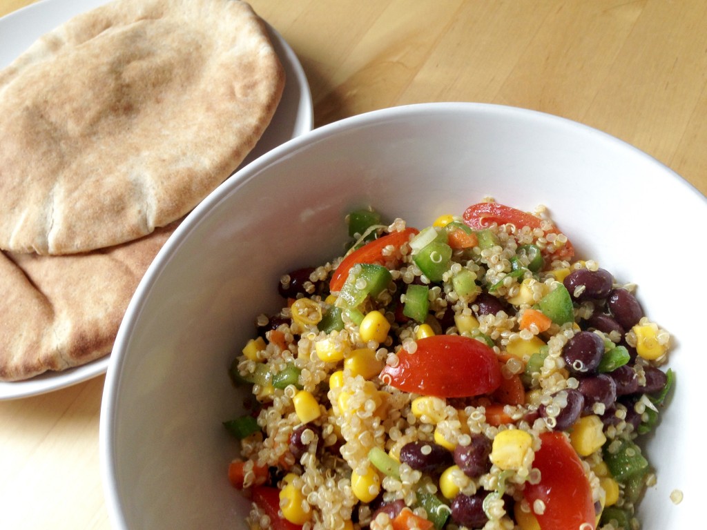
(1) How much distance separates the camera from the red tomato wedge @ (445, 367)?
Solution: The red tomato wedge @ (445, 367) sits about 221 millimeters away.
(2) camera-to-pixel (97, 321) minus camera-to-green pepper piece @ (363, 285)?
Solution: Roughly 38 millimeters farther from the camera.
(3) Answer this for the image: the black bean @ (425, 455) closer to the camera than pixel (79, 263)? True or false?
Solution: true
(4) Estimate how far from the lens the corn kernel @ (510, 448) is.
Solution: Somewhere near 207 millimeters.
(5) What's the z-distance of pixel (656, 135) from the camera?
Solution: Approximately 306 millimeters.
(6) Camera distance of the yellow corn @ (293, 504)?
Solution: It's 225 millimeters away.
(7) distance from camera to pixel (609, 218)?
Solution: Roughly 243 millimeters from the viewpoint.
